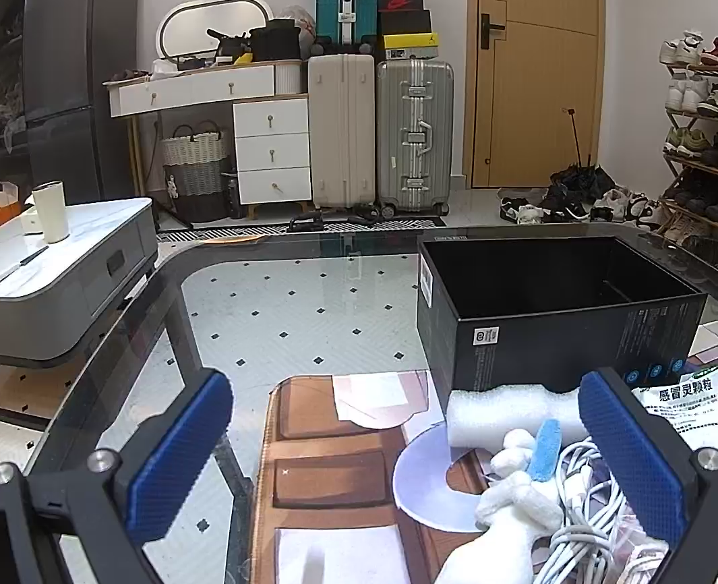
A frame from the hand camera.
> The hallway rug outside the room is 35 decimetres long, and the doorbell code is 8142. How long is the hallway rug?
The hallway rug is 35 decimetres long.
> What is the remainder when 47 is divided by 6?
The remainder is 5.
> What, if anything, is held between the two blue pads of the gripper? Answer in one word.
Nothing
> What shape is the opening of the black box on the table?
Rectangular
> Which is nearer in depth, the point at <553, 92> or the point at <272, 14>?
point at <272, 14>
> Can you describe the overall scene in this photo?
The photo looks across a dark-edged glass table in a home, with an open black box, white cables and a soft white item on it. Behind the table are a white set of drawers, upright suitcases and a wooden door. Shoes are kept on a rack and on the floor at the right.
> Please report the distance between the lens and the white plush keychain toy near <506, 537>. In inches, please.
5.6
